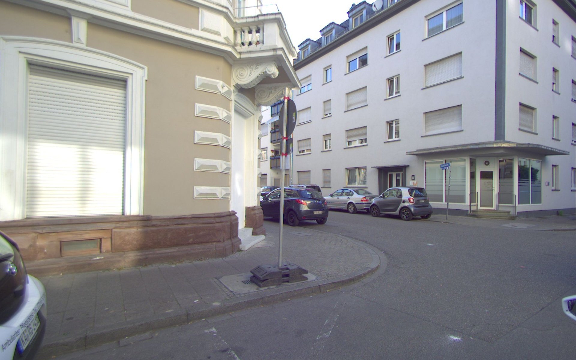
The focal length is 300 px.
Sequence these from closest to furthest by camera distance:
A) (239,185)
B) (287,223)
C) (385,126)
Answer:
(239,185) < (287,223) < (385,126)

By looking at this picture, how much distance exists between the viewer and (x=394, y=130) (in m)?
21.1

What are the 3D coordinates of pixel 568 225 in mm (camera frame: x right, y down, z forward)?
(11009, 1653, 11702)

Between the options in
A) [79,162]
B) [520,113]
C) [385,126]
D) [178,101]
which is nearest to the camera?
[79,162]

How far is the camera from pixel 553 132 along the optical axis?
1802 centimetres

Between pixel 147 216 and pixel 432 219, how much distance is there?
12.0 metres

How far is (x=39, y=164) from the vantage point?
4887 mm

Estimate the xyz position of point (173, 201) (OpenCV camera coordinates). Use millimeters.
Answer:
(-2273, 363, 5758)

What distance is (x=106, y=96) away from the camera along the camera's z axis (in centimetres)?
536

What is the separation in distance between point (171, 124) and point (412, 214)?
1291cm

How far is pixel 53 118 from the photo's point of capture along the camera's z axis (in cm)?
498

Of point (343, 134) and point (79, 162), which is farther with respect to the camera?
point (343, 134)

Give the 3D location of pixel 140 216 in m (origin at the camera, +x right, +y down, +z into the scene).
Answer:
(-2.73, 0.60, 5.38)

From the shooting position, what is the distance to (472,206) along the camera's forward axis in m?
15.5

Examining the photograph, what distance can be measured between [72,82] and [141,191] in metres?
2.13

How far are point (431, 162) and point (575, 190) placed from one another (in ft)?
39.3

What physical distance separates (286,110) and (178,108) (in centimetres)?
240

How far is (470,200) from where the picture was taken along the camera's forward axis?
15624 mm

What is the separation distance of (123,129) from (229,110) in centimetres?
218

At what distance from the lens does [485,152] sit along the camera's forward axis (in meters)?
15.1

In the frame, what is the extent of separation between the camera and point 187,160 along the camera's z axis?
5911 mm

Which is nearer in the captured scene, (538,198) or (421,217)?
(421,217)

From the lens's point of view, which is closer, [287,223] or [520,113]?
[287,223]
